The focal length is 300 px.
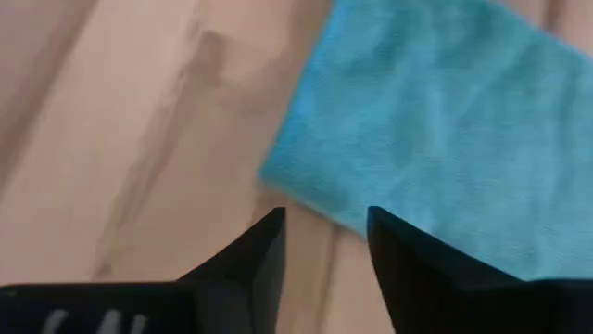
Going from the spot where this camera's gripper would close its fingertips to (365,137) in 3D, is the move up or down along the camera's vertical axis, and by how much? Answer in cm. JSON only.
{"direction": "up", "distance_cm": 3.3}

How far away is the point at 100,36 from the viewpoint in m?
0.125

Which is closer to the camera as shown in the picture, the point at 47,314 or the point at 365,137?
the point at 47,314

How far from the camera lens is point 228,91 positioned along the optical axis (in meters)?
0.133

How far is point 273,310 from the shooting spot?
0.268 feet

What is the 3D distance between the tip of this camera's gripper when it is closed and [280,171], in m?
0.033

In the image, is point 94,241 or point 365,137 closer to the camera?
point 94,241

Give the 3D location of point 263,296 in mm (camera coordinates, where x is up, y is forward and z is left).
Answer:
(-29, 68, 8)

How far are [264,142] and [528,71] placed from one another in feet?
0.515

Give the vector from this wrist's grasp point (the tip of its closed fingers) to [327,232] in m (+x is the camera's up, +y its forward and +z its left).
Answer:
(-0.009, 0.022, -0.002)

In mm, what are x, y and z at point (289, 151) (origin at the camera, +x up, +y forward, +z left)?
(7, 132, 4)

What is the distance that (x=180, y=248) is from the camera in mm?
118

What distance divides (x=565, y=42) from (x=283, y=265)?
0.709 ft

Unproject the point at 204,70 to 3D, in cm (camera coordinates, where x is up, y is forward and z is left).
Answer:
(4.3, 13.2, 4.2)

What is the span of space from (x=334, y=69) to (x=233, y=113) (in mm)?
53

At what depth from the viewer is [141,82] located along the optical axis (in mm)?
126

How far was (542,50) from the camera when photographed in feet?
0.571

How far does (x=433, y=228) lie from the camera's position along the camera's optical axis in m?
0.141

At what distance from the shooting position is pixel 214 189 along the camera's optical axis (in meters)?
0.124

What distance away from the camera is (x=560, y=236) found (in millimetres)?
156

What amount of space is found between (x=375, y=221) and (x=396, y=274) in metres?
0.018

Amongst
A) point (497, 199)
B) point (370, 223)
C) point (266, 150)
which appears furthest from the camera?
point (497, 199)

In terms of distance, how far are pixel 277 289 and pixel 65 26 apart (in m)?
0.135

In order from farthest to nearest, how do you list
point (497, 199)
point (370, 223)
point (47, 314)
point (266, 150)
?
point (497, 199)
point (266, 150)
point (370, 223)
point (47, 314)

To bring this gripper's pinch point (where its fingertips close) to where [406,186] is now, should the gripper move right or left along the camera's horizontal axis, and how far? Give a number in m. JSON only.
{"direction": "right", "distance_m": 0.040}
